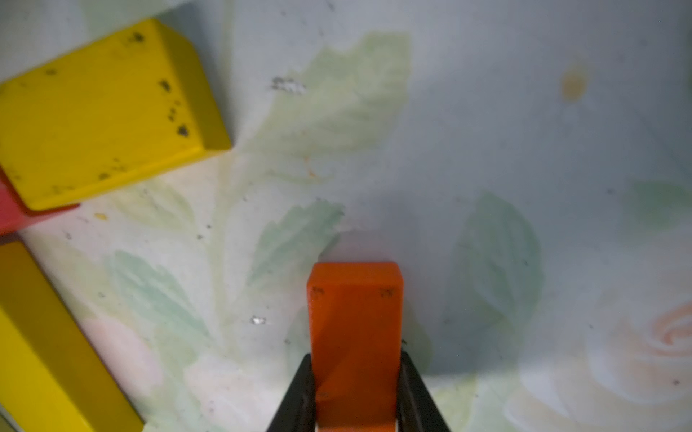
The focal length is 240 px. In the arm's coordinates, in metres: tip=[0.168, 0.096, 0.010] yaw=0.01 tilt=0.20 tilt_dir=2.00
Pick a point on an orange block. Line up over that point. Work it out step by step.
Orange block: pixel (354, 291)
Going straight down, the gripper lands at: (358, 360)
Offset right in the image ≈ -0.002 m
Offset up in the image ≈ 0.036 m
Image right, in the arm's axes = (cos(yaw), sin(yaw)) = (cos(0.01), sin(0.01)) = (1.000, 0.010)
Image up, in the arm's axes = (-sin(yaw), cos(yaw)) = (-0.010, 1.000)
Move = offset right · image right + offset up · image up = -0.002 · (1.000, 0.010) + 0.036 · (-0.010, 1.000) = (-0.002, 0.036) m
New position = tip + move = (0.168, 0.096) + (-0.002, 0.036) = (0.166, 0.132) m
Length of the move = √((-0.002)² + 0.036²) = 0.036 m
Lined up before the move (within 0.02 m)? 0.036 ≥ 0.02, so no
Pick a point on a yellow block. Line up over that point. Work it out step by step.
Yellow block: pixel (109, 116)
Going straight down, the gripper lands at: (358, 360)
Offset right in the image ≈ -0.064 m
Offset up in the image ≈ 0.081 m
Image right, in the arm's axes = (cos(yaw), sin(yaw)) = (cos(0.01), sin(0.01)) = (1.000, 0.010)
Image up, in the arm's axes = (-sin(yaw), cos(yaw)) = (-0.010, 1.000)
Move = offset right · image right + offset up · image up = -0.064 · (1.000, 0.010) + 0.081 · (-0.010, 1.000) = (-0.065, 0.080) m
New position = tip + move = (0.168, 0.096) + (-0.065, 0.080) = (0.103, 0.176) m
Length of the move = √((-0.065)² + 0.080²) = 0.103 m
Lined up before the move (within 0.02 m)? 0.103 ≥ 0.02, so no
